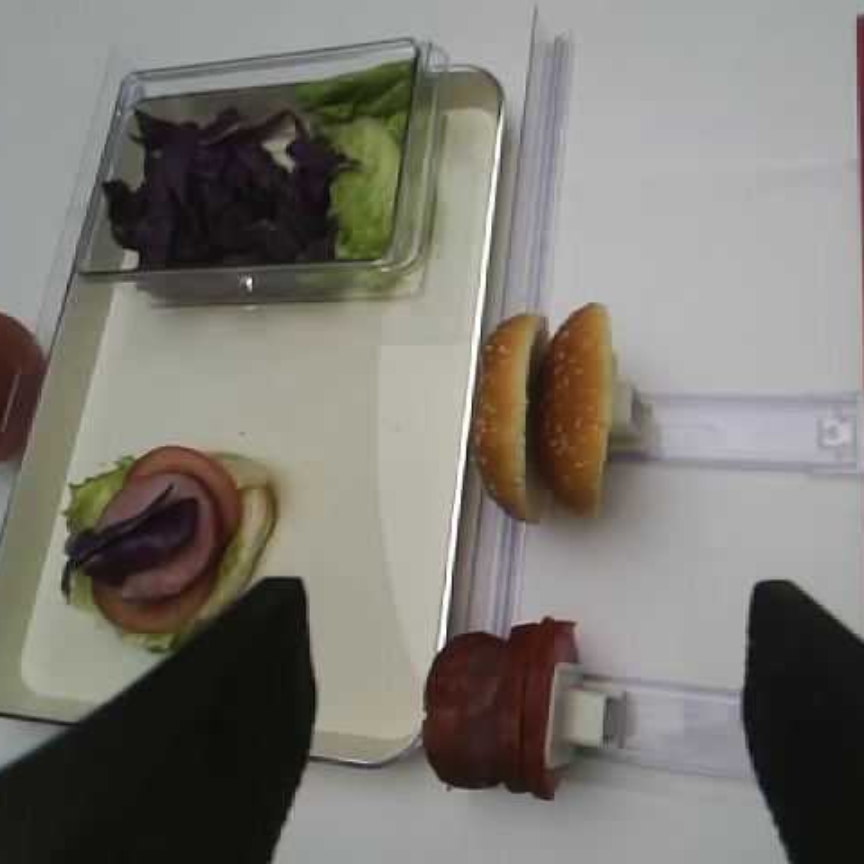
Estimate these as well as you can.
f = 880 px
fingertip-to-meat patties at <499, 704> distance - 241 millimeters
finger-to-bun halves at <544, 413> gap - 247 millimeters
